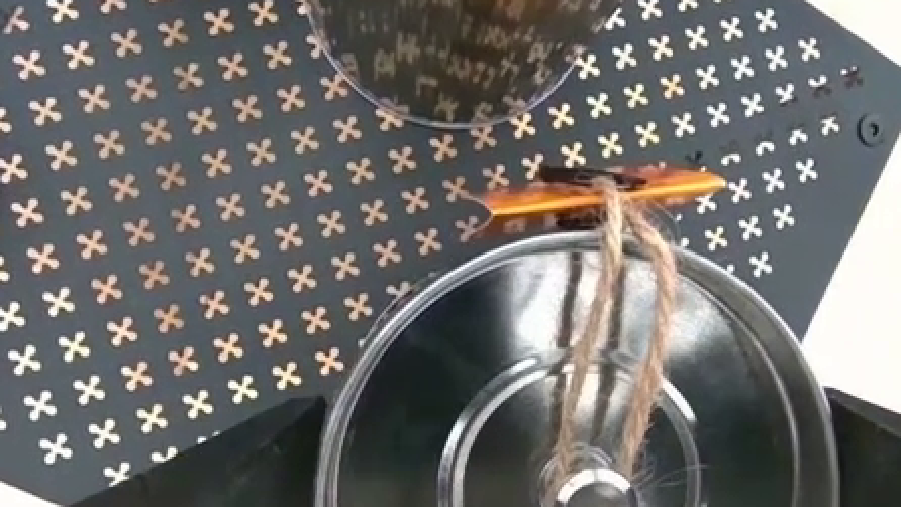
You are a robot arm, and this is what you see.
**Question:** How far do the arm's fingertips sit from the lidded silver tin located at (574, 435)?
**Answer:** roughly 12 mm

